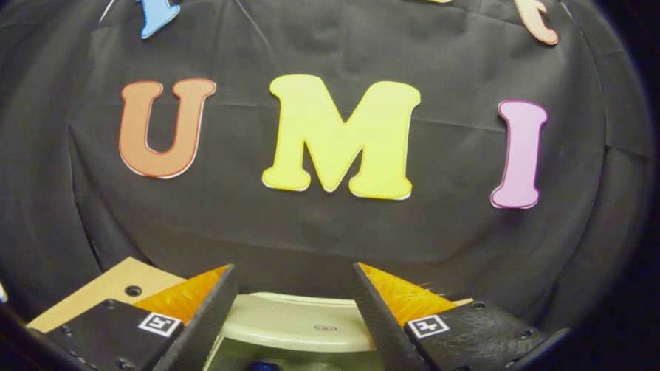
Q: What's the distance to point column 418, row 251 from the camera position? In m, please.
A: 0.541 metres
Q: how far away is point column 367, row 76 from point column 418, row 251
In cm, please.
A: 48.5 centimetres
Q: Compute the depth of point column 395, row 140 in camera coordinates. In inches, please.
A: 19.6 inches
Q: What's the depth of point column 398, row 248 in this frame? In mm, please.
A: 546 millimetres
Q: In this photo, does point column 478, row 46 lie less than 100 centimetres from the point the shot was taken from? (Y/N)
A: Y
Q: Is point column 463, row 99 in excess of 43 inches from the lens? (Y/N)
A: N
